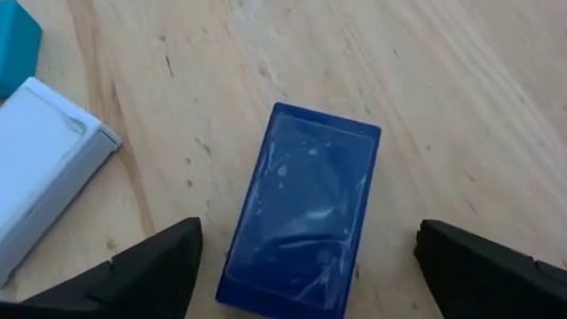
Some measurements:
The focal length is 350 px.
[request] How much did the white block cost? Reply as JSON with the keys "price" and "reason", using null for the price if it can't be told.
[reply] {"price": null, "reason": "The photo doesn't show what the white block cost."}
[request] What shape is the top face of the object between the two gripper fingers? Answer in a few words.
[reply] A rectangle
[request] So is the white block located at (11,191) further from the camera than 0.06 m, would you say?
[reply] Yes.
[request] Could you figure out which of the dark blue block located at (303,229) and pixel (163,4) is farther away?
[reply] Of the dark blue block located at (303,229) and pixel (163,4), the more remote from the camera is pixel (163,4).
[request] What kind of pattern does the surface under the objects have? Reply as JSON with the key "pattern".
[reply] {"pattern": "wood grain"}
